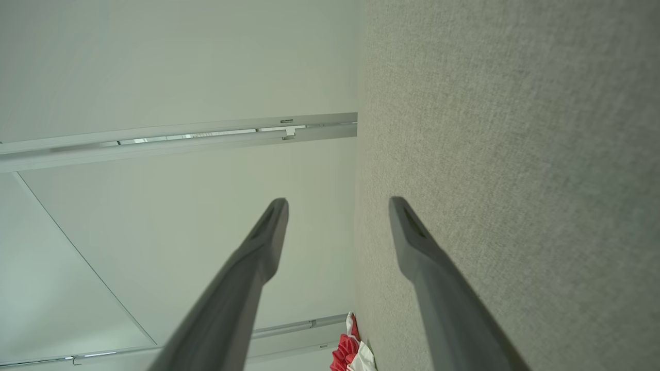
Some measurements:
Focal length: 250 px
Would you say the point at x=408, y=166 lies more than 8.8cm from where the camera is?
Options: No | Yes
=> Yes
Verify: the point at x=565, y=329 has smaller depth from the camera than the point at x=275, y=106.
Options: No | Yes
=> Yes
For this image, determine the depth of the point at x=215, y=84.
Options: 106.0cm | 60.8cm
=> 60.8cm
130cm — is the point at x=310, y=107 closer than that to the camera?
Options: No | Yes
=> Yes
